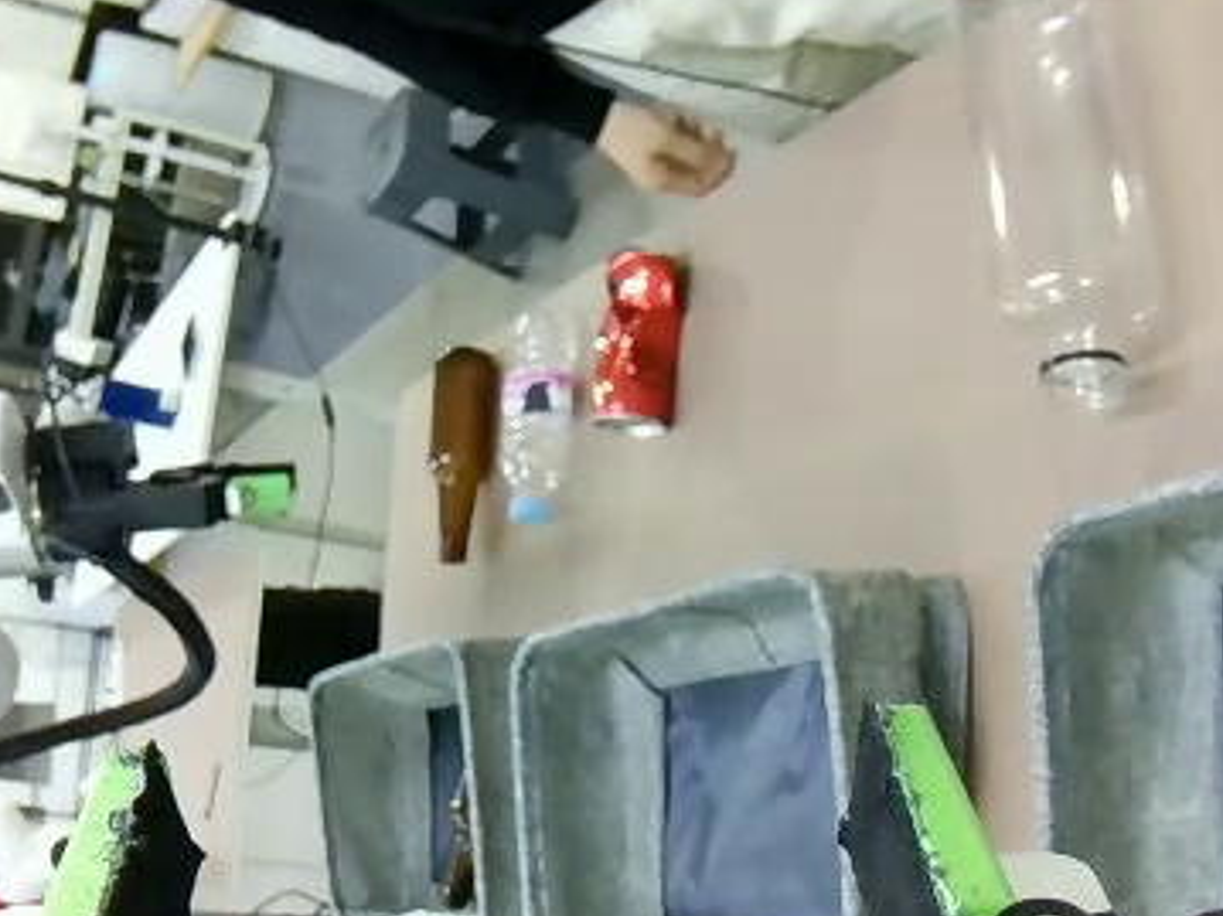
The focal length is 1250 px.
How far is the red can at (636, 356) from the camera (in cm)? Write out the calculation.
Real span ≈ 12.6 cm
Opposite edges: (628, 434), (648, 254)
Apparent span = √((648 - 628)² + (434 - 254)²) = 181 px
Distance = focal length × real span / apparent span = 1250 × 12.6 / 181 = 87.0 cm
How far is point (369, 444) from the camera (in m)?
3.42
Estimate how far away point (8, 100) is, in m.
5.08
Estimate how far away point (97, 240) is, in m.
5.06
